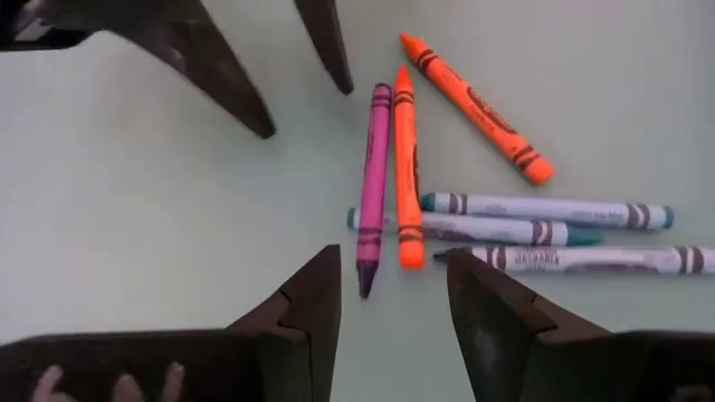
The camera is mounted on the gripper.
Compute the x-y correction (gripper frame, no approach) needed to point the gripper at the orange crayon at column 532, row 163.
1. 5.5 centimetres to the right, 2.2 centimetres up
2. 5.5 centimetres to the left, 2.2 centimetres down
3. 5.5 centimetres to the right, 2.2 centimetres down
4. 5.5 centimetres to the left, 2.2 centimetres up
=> 1
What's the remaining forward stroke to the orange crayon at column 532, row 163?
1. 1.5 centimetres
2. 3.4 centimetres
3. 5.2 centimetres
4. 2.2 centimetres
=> 2
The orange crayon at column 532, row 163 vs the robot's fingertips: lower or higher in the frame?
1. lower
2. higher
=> 2
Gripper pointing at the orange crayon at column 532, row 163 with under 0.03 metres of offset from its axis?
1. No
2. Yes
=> 1
